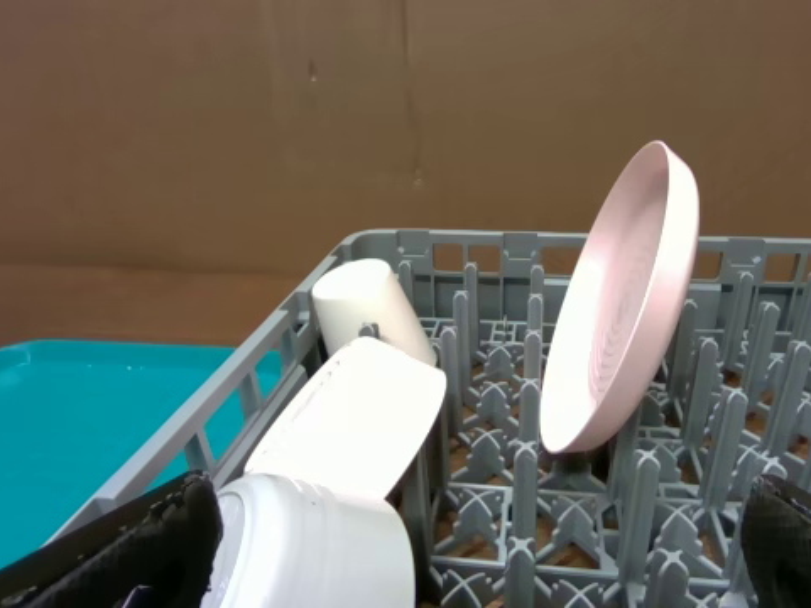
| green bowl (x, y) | not in view |
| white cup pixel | [372, 304] |
